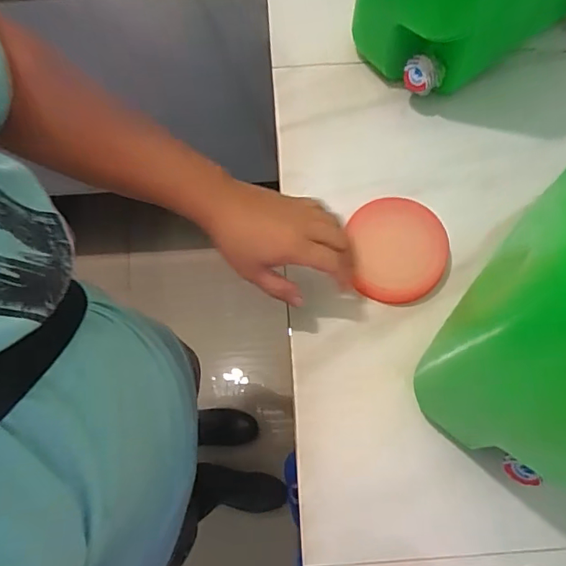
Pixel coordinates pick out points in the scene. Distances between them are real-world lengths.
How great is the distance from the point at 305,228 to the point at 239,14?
0.444 metres

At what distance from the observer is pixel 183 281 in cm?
163.2

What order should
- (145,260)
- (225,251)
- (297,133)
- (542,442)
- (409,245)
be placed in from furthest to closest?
(145,260)
(297,133)
(409,245)
(225,251)
(542,442)

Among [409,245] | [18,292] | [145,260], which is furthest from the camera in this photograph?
[145,260]

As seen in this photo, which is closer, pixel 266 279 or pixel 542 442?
pixel 542 442

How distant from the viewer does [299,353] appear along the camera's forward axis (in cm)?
54.6

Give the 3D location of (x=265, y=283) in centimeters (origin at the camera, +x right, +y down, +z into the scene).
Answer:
(-1.6, 0.1, 48.2)

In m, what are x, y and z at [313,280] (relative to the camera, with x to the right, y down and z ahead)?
(0.035, -0.002, 0.565)

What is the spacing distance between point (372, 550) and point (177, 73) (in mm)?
737

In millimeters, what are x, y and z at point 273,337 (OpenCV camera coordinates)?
(-34, 192, 1755)

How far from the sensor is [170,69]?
0.819m

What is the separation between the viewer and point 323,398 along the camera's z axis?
53.1 centimetres

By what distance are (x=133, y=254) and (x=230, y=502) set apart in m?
0.787

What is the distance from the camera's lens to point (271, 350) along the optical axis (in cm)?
176.1

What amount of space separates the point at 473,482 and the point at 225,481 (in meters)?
0.872

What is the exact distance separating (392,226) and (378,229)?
0.017 m

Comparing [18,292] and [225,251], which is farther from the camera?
[225,251]

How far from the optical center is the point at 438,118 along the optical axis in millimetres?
625

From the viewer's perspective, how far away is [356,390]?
0.534 m

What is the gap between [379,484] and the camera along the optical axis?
494 millimetres

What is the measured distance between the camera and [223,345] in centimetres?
174.6

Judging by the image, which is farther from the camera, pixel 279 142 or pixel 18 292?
pixel 279 142

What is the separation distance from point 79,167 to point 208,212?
11.5 centimetres
